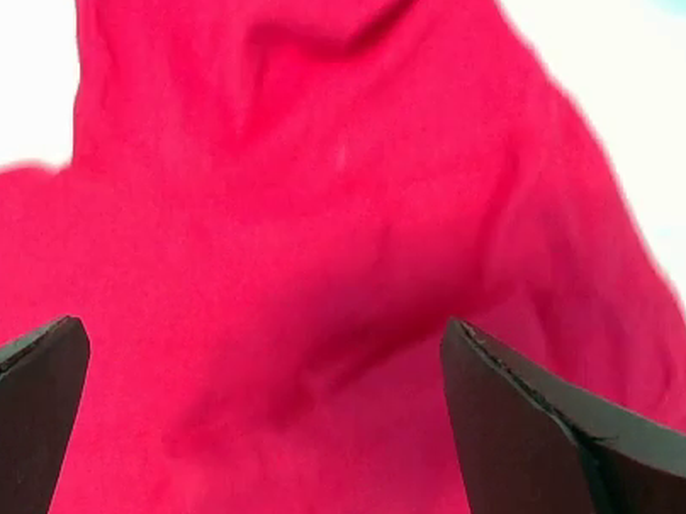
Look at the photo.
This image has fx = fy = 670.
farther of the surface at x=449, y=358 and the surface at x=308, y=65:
The surface at x=308, y=65.
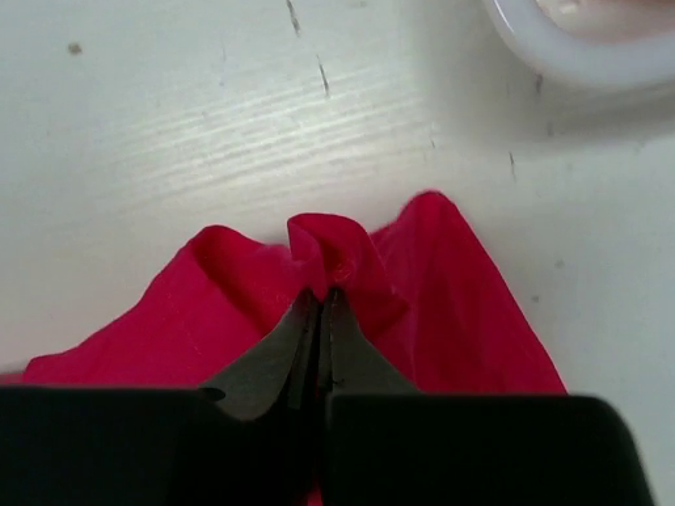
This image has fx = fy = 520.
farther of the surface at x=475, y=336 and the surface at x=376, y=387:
The surface at x=475, y=336.
